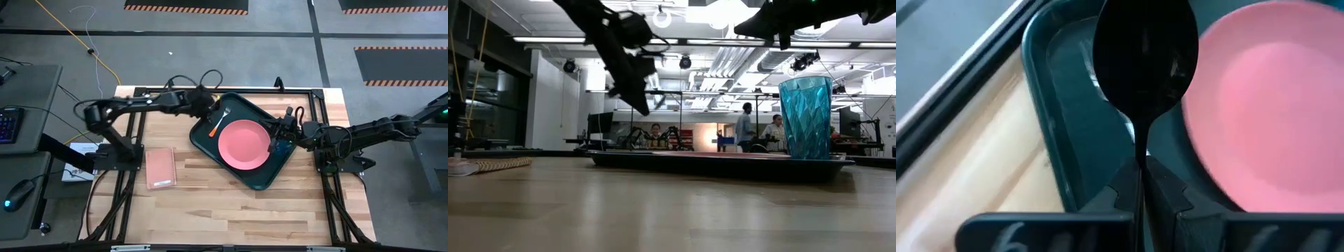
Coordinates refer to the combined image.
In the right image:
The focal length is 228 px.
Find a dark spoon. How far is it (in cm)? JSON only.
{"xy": [1146, 57], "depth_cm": 8.9}
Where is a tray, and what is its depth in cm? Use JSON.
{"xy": [1058, 105], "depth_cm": 23.0}
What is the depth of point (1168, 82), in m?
0.091
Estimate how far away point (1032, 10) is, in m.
0.245
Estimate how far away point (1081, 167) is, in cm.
21.6
